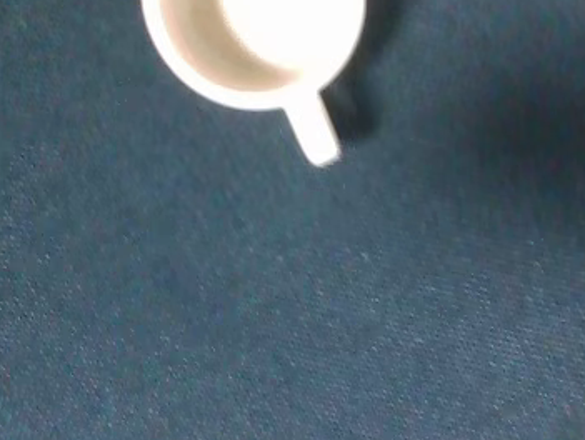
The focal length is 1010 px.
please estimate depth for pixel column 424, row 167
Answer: That's 0.298 m.
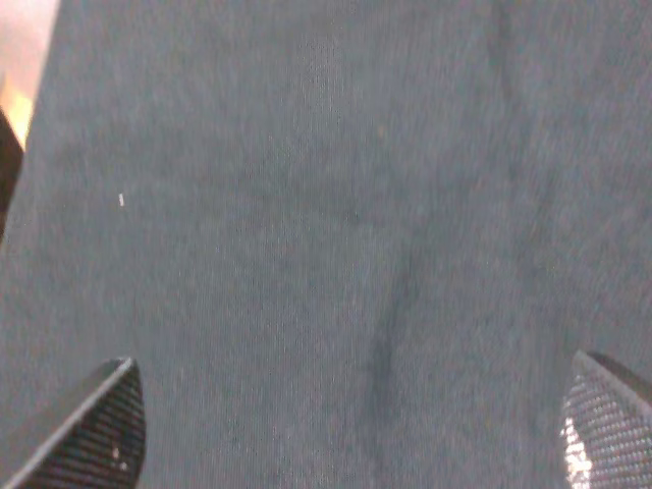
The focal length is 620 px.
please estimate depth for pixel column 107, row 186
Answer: That's 0.398 m.
